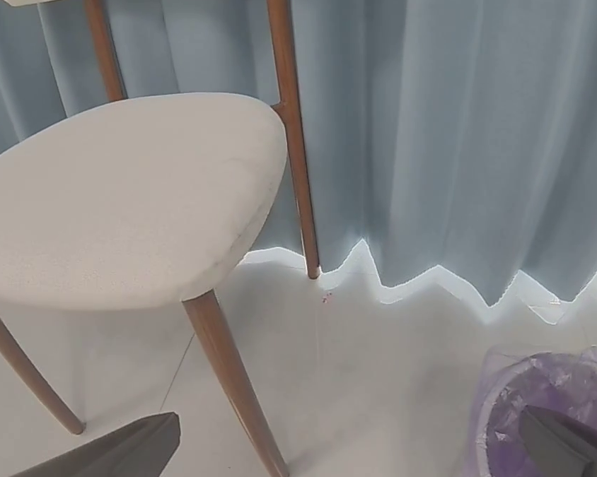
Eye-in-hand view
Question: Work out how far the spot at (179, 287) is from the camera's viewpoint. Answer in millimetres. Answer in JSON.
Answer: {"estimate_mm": 233}

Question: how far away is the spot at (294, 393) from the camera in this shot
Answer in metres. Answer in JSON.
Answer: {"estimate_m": 0.610}

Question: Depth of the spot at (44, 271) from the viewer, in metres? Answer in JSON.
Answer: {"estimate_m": 0.247}

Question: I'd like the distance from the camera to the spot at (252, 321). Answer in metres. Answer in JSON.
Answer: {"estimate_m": 0.740}

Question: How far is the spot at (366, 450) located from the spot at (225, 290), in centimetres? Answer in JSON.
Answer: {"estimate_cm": 45.2}

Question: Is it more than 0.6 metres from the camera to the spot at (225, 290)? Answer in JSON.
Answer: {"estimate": true}

